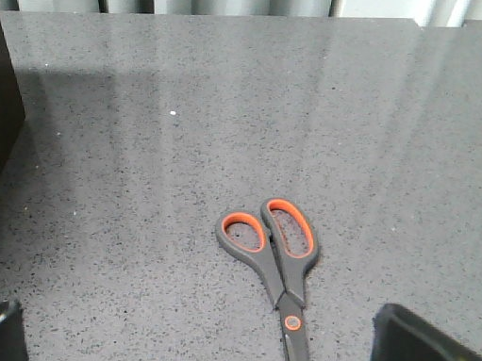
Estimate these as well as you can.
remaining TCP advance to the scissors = 0.205 m
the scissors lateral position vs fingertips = Right: 0.058 m
